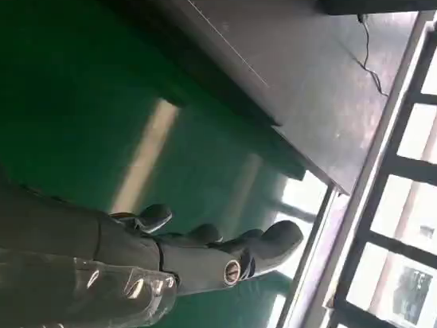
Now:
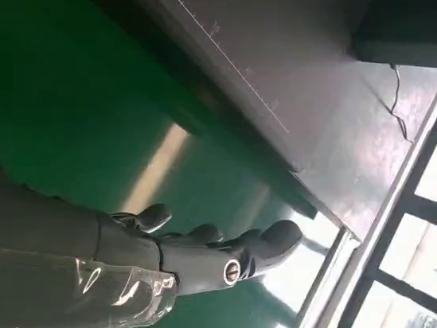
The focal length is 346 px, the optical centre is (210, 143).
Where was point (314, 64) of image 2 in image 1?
[286, 21]
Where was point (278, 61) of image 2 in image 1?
[252, 18]
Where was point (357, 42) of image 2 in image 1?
out of view
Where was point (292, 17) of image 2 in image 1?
out of view
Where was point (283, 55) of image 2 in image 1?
[256, 12]
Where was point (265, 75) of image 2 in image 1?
[241, 32]
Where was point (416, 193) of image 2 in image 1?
[399, 153]
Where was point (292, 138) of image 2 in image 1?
[273, 94]
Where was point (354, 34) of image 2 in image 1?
out of view
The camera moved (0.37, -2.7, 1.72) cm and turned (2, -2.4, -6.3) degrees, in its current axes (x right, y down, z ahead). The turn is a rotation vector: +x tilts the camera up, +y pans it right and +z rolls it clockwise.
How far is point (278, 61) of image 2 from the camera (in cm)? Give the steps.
In image 1: (252, 18)
Lens distortion: small
Without the rotation = (252, 18) rotated by (-2, 2.4, 6.3) degrees = (279, 37)
Parallax in y = 37 − 61 = -24 px
Pixels from centre = 37 − 143 = -106 px
Depth = (focal length × move down − pixels from centre × move ahead) ÷ parallax = (346 × (-2.7) − (-106) × 1.72) ÷ (-24) = (-934.2 − (-182.32)) ÷ (-24) = -751.88 ÷ (-24) = 31.3 cm
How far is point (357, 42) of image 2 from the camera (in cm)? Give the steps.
In image 1: out of view, so can't triangulate
Depth by eye ≈ 37.9 cm
